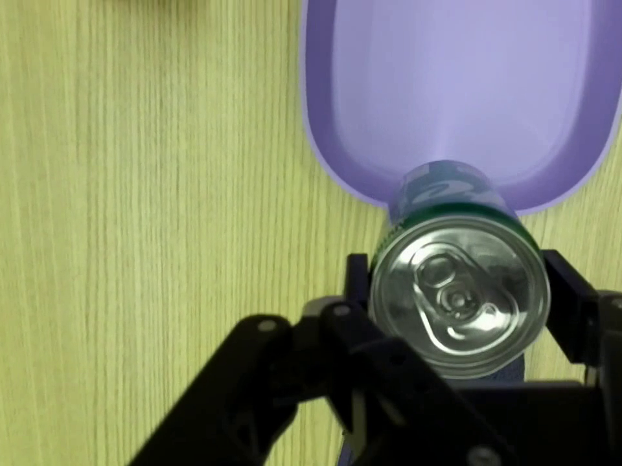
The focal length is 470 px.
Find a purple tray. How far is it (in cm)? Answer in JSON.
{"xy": [475, 81], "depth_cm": 29.4}
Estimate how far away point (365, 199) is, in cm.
28.2
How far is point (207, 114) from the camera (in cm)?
30.3
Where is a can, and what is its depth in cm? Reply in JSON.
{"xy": [460, 295], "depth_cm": 14.6}
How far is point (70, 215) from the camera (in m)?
0.32
